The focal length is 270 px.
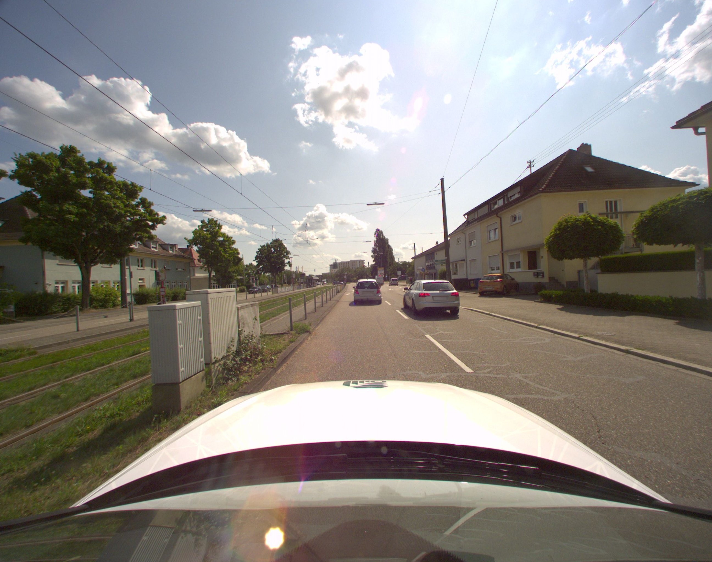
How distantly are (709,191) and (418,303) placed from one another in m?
8.86

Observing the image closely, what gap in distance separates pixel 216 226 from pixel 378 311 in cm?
4175

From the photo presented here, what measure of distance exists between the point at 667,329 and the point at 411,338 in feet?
19.9

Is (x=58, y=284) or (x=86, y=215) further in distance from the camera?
(x=58, y=284)

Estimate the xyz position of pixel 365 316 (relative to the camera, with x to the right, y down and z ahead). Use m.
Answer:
(0.18, 1.49, 10.71)

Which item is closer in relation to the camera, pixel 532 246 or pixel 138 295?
pixel 532 246

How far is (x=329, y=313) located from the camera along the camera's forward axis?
12042 mm

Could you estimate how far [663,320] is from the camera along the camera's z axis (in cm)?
756

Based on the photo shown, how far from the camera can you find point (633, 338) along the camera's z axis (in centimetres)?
582

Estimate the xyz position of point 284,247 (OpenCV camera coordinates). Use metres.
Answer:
(-20.73, -8.52, 72.36)

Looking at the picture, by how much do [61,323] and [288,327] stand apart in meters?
15.9

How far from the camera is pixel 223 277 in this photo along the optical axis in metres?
49.3

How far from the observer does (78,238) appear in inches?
743

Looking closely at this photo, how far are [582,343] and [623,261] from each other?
1024cm

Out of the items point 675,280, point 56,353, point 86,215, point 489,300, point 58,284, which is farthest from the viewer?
point 58,284

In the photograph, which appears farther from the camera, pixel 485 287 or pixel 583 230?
pixel 485 287

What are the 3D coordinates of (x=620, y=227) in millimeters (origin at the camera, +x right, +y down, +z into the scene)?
(10865, -2151, 11145)

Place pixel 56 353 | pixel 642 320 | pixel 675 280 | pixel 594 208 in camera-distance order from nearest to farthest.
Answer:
1. pixel 56 353
2. pixel 642 320
3. pixel 675 280
4. pixel 594 208

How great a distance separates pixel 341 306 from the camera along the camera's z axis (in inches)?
615

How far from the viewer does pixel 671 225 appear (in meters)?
7.75

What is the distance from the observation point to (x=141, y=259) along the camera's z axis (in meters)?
34.2

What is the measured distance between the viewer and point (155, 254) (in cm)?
3572

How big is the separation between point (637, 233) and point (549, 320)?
4.16 meters
